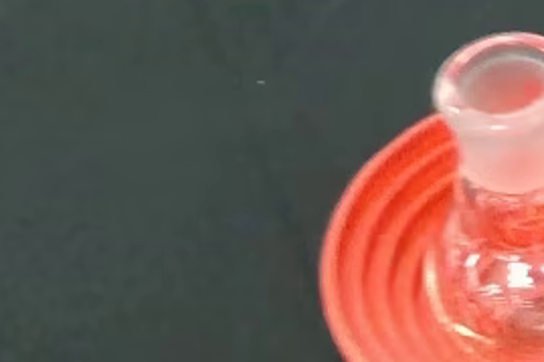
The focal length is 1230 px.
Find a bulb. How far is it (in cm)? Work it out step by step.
Pixel: (538, 267)
Edges: (538, 37), (538, 358)
Span in the image = 358 − 37 = 321 px
Actual span ≈ 6.9 cm
Depth = focal length × actual span ÷ span in the image = 1230 × 6.9 ÷ 321 = 26.4 cm
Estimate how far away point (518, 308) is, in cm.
26.2
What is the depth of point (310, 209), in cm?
35.6
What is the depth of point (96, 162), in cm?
38.5
